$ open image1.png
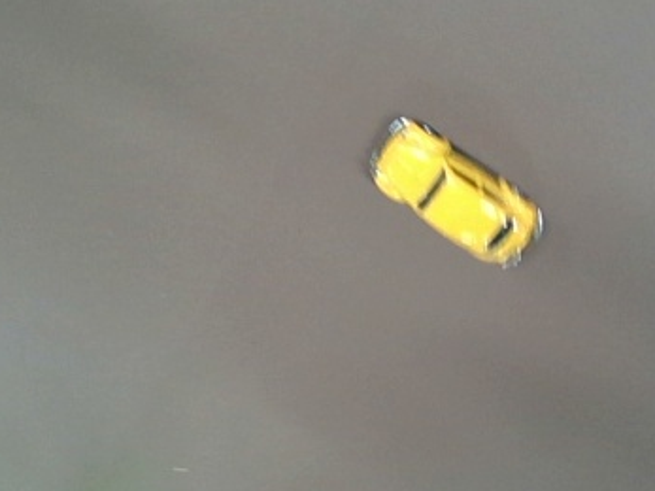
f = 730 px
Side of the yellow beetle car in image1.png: right.
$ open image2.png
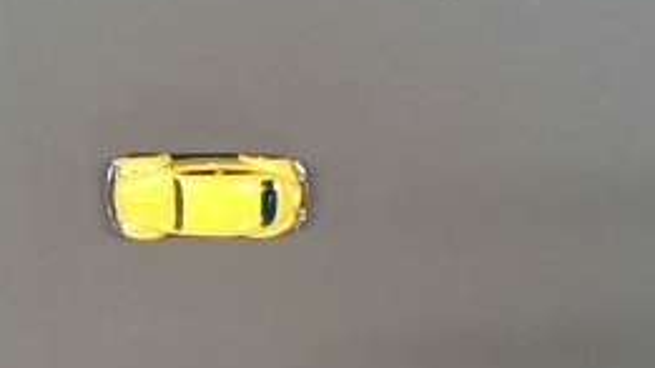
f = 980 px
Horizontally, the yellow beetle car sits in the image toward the left.
